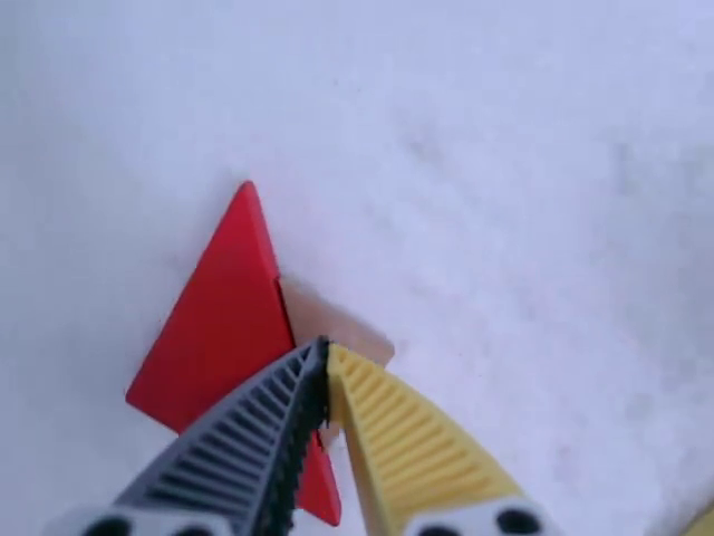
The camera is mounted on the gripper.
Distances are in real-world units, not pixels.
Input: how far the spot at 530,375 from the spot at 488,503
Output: 0.060 metres
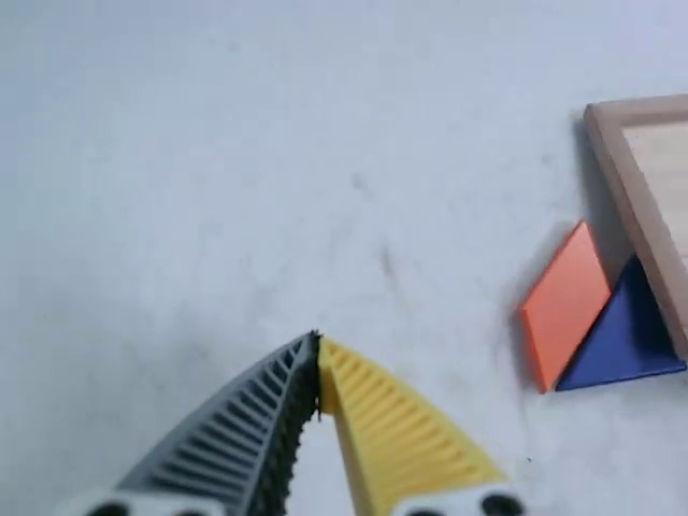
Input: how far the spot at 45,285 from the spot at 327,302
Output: 0.128 metres
